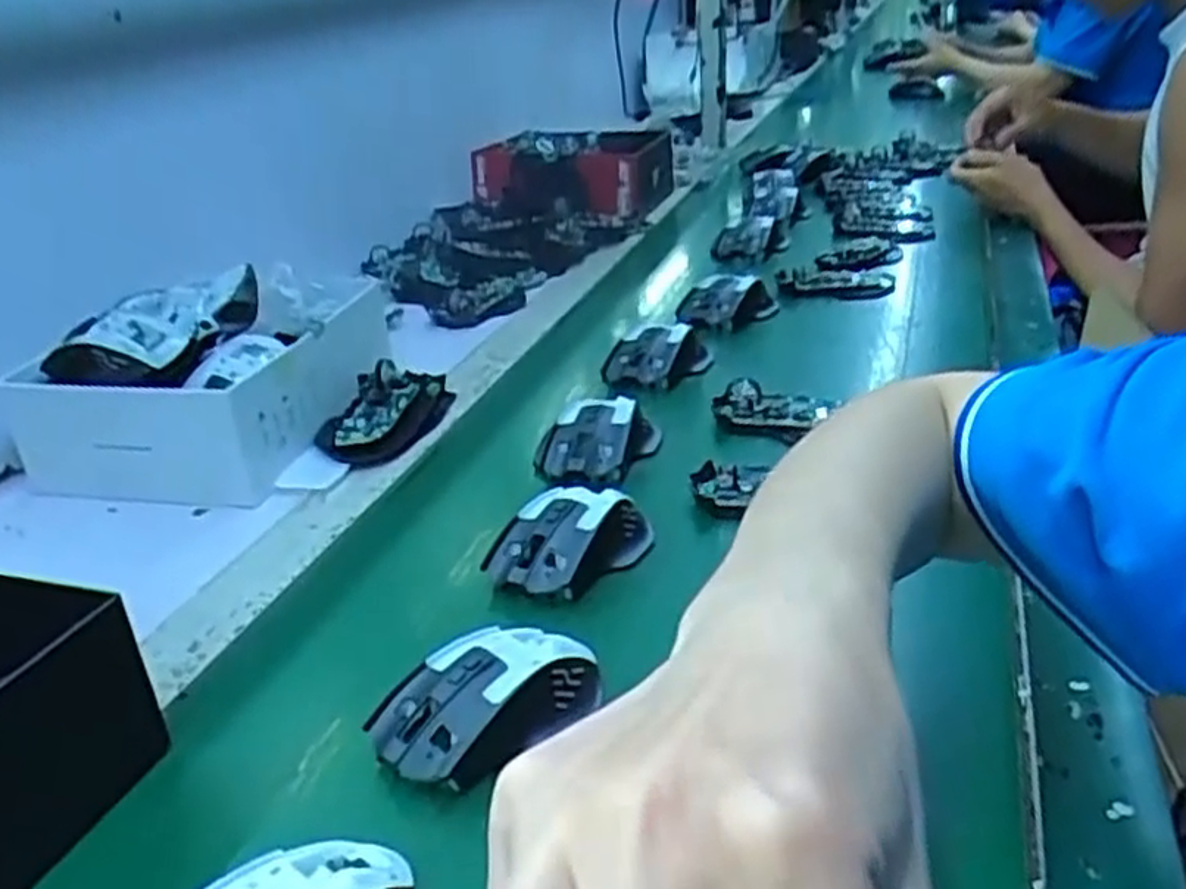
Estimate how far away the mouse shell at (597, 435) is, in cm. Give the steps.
Edges: (539, 442), (662, 442)
Real span ≈ 8.8 cm
Span in pixels = 662 - 539 = 123 px
Focal length ≈ 1000 px
Distance from the camera = focal length · real span / span in pixels = 1000 · 8.8 / 123 = 71.5 cm
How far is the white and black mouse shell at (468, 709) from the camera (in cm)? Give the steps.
Edges: (380, 764), (576, 639)
Real span ≈ 10.8 cm
Span in pixels = √((576 - 380)² + (764 - 639)²) = 232 px
Distance from the camera = focal length · real span / span in pixels = 1000 · 10.8 / 232 = 46.6 cm
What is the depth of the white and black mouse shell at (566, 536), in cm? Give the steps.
Edges: (492, 584), (634, 502)
Real span ≈ 9.7 cm
Span in pixels = √((634 - 492)² + (584 - 502)²) = 164 px
Distance from the camera = focal length · real span / span in pixels = 1000 · 9.7 / 164 = 59.1 cm
